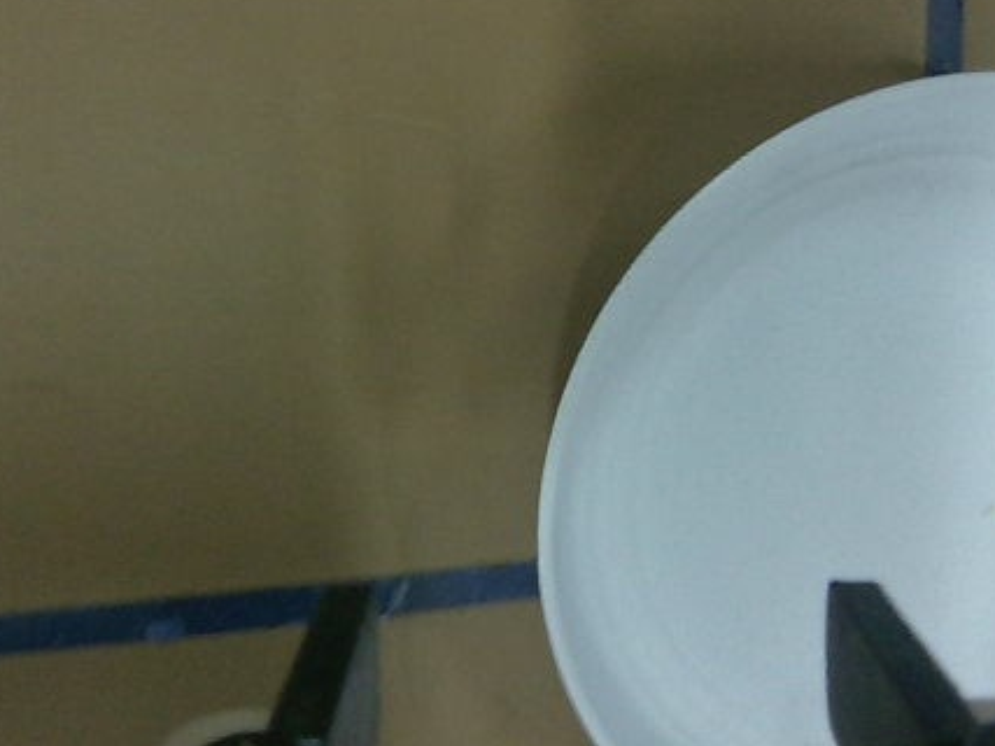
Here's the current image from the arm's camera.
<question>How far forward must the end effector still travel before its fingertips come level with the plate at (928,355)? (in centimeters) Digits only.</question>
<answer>13.6</answer>
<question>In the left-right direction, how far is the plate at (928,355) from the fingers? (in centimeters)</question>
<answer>9.9 right</answer>
